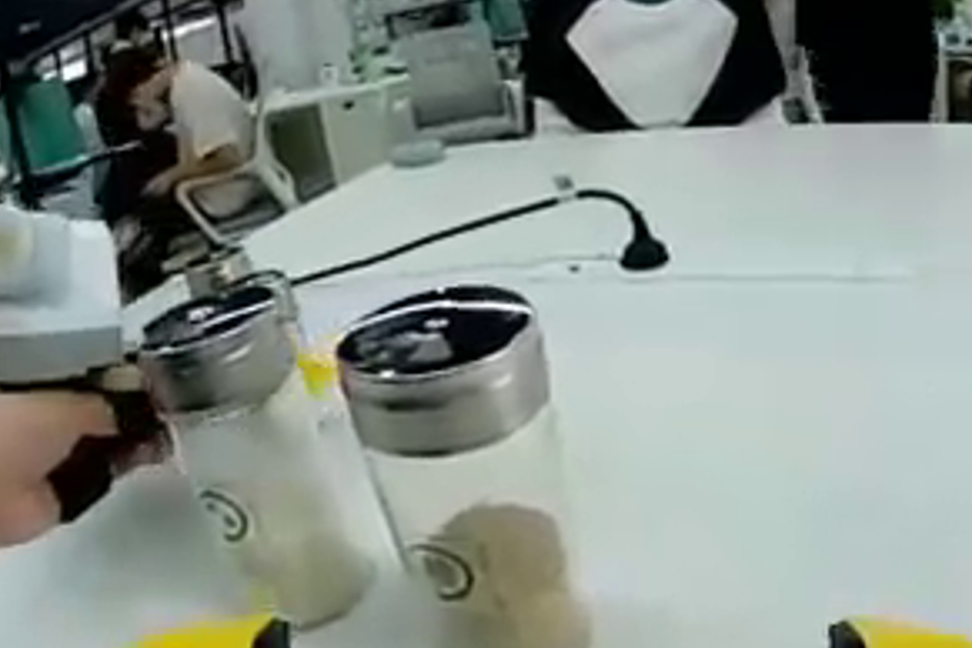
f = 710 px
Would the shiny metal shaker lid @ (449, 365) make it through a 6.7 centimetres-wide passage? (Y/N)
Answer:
Y
